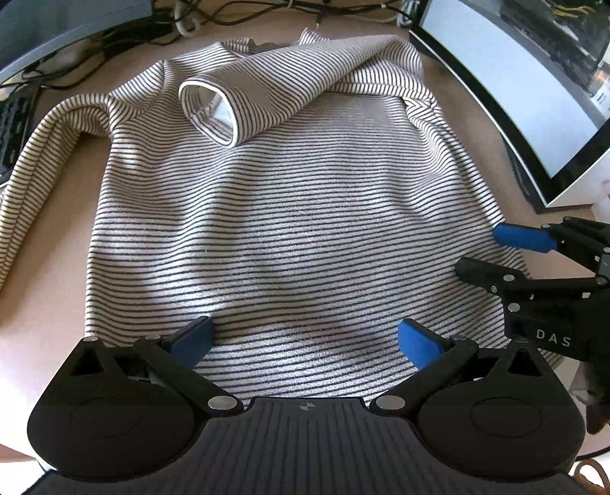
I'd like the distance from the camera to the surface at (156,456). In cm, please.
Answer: ~3.9 cm
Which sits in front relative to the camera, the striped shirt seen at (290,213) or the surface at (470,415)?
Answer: the surface at (470,415)
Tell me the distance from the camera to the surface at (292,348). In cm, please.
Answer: ~15.2 cm
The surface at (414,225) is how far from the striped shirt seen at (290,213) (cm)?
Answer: ~8.9 cm
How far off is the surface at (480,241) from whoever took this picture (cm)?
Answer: ~19.5 cm
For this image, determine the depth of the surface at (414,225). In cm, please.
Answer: ~19.4 cm
